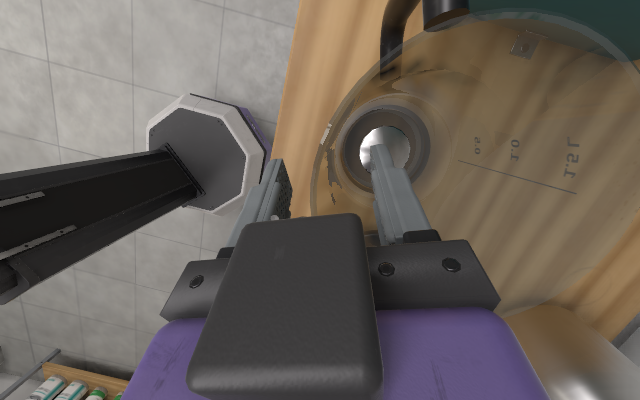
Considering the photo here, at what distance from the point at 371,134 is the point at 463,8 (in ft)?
0.555

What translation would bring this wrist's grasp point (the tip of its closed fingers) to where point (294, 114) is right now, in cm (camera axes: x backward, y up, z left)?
(-12.9, 8.6, 3.8)

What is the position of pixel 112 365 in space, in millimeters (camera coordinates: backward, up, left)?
(-1744, -1262, 1582)

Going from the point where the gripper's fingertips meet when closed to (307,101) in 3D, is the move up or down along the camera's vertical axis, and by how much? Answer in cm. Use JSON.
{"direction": "up", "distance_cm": 10.0}

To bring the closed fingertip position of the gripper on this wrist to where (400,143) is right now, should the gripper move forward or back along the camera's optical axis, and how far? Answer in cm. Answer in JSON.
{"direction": "forward", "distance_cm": 10.5}

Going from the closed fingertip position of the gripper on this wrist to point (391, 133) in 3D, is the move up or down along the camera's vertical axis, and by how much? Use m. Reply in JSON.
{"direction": "up", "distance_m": 0.054}

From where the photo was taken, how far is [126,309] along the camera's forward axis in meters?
1.551

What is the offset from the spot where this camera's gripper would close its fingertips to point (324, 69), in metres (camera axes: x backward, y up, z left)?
(-0.112, 0.132, 0.000)

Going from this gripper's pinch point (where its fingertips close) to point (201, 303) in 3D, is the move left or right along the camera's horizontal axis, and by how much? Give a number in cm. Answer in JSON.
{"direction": "left", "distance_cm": 4.2}

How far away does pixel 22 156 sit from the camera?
1.237m

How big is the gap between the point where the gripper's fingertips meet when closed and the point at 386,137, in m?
0.134

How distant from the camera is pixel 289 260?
0.048 metres

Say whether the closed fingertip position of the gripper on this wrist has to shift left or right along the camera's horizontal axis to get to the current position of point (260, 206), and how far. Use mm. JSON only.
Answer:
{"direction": "left", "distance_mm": 36}

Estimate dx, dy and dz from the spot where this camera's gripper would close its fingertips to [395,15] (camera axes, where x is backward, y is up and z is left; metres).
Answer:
(0.008, 0.099, -0.043)

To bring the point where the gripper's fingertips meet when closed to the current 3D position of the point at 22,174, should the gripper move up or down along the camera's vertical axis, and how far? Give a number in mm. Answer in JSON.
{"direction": "up", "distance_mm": 34}

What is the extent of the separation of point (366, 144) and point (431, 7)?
6.69 inches

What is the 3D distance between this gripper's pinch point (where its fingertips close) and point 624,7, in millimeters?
264

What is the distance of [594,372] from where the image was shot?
257 mm

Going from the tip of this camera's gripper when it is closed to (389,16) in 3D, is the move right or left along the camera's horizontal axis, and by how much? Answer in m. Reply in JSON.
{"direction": "right", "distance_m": 0.041}
